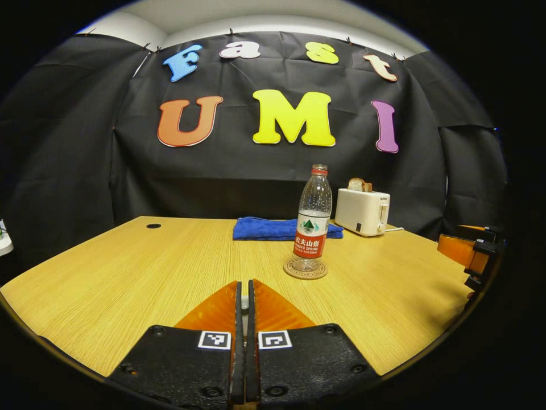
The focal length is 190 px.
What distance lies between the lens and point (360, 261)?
34.3 cm

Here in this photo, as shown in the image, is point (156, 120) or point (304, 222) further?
point (156, 120)

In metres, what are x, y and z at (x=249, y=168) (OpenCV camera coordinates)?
(-0.078, -0.145, 0.610)

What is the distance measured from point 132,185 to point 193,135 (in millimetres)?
357

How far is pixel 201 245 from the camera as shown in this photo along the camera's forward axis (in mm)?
384

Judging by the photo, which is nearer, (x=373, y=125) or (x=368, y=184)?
(x=368, y=184)

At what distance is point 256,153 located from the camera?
0.611 metres

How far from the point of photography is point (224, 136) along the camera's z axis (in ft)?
1.966

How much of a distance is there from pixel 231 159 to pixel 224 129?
0.142 metres

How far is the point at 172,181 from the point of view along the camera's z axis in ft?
1.928

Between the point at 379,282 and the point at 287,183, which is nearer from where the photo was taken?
the point at 379,282

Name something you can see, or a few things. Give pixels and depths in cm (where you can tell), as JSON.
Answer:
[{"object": "white teapot lid", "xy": [243, 305]}, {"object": "white toaster", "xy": [362, 212], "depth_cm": 50.4}, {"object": "round coaster", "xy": [305, 270], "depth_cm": 29.9}, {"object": "clear water bottle", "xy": [311, 225]}, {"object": "folded blue towel", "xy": [282, 228], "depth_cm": 49.1}]

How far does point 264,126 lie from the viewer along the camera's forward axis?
1.986 feet

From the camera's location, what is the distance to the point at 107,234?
33.1 cm

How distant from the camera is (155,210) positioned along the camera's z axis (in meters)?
0.613

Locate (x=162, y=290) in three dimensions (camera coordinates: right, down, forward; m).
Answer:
(-0.152, 0.141, 0.194)

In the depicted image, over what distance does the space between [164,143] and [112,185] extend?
31.6cm

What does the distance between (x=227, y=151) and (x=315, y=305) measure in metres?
0.586
